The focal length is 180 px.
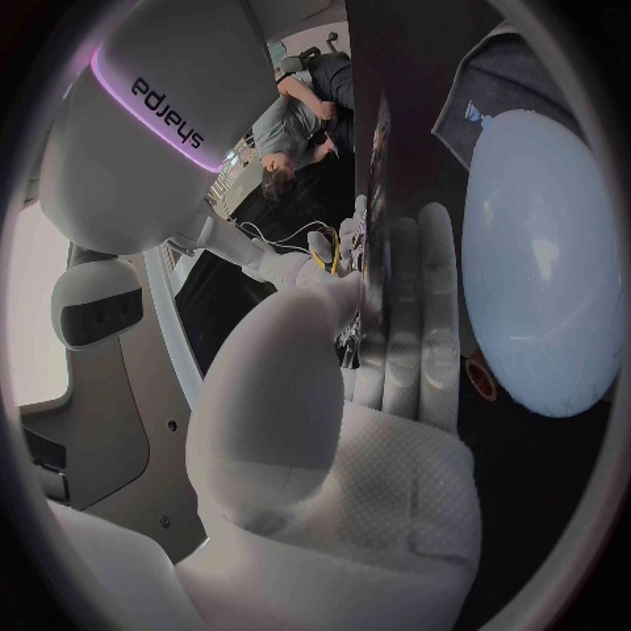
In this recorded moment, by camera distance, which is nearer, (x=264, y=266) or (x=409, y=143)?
(x=409, y=143)

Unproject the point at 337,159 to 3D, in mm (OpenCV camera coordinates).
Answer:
(162, -1097, 1294)

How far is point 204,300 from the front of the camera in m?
1.58

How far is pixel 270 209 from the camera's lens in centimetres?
143.2

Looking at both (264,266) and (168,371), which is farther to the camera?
(168,371)

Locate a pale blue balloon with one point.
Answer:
(542,263)

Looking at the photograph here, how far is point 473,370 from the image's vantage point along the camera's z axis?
0.780 ft

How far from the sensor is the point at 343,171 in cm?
129.0

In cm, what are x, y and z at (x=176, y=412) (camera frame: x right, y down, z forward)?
(-119.0, 63.4, 112.8)

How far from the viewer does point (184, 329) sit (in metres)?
1.65

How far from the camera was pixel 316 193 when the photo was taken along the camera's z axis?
1343 mm

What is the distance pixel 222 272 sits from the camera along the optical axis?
1538 millimetres

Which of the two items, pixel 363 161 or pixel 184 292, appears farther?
pixel 184 292

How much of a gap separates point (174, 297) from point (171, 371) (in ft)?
2.62

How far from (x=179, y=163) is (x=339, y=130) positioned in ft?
4.00

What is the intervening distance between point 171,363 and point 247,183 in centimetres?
160.1

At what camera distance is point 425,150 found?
0.21 m

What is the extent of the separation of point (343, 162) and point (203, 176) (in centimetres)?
146.0
